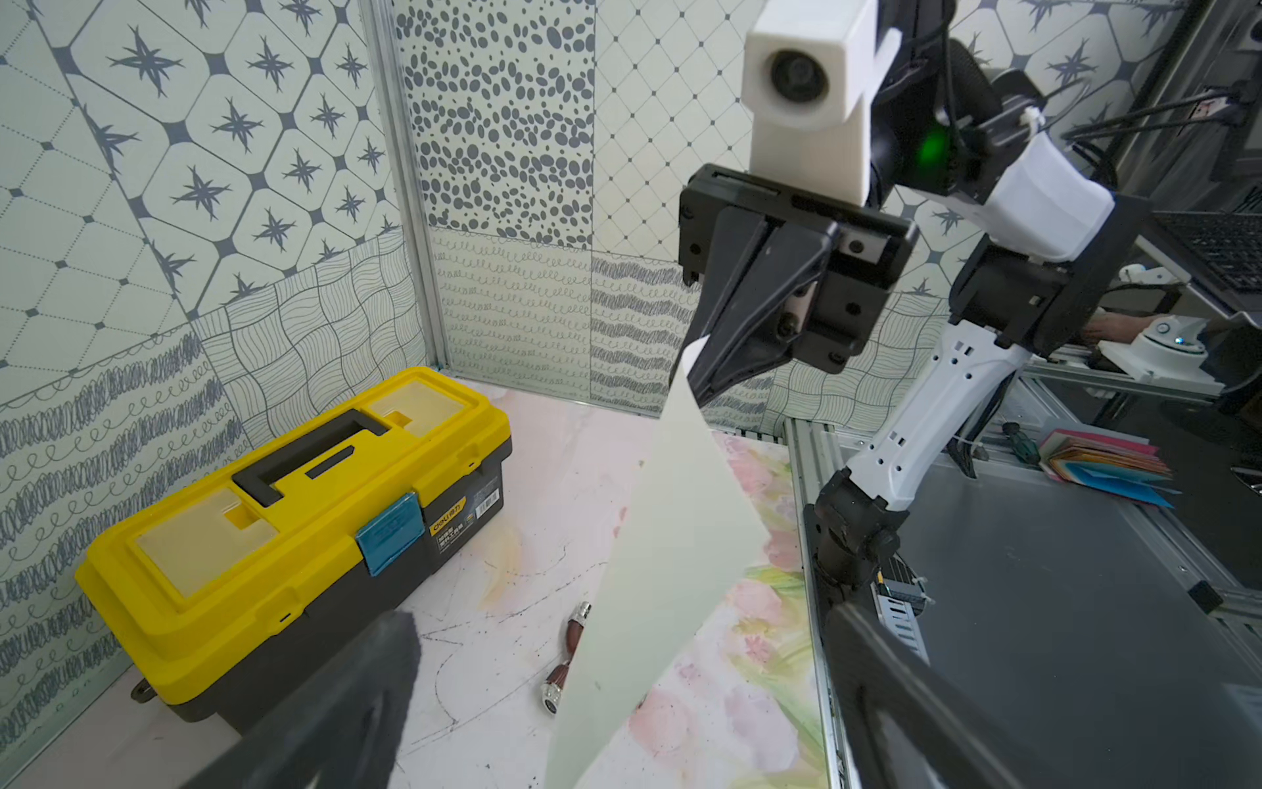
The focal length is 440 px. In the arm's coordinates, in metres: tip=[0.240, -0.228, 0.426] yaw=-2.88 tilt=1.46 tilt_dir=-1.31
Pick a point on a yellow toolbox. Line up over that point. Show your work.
Yellow toolbox: at (293, 520)
Spot straight below the gripper: below the image
Error right in the image ≈ -0.294 m
Error up in the image ≈ 0.216 m
Image right, in the arm's axes = (cos(yaw), sin(yaw)) = (cos(-2.88), sin(-2.88)) = (-0.966, -0.259)
Image up, in the arm's axes = (-sin(yaw), cos(yaw)) = (0.259, -0.966)
Move = error right × image right + error up × image up = -0.294 × (-0.966, -0.259) + 0.216 × (0.259, -0.966) = (0.340, -0.133) m
Goal = tip + move = (0.240, -0.228) + (0.340, -0.133) = (0.580, -0.361) m
Length of the move = √(0.340² + (-0.133)²) = 0.365 m
Lined up before moving (within 0.02 m)? 0.365 ≥ 0.02, so no
